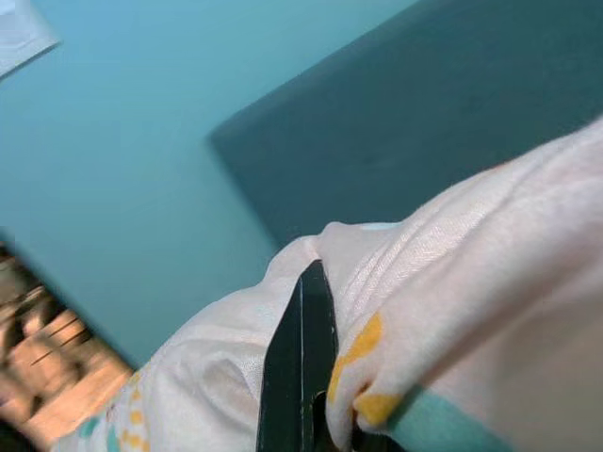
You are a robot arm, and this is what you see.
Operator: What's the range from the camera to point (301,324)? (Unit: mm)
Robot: 81 mm
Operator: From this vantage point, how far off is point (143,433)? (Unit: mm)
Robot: 124 mm
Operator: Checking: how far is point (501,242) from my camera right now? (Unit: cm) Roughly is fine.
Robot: 7 cm
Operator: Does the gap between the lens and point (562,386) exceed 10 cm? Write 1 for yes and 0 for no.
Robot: 0
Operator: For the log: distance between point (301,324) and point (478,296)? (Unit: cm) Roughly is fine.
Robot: 4 cm
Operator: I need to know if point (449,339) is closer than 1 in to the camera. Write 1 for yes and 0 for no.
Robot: 0
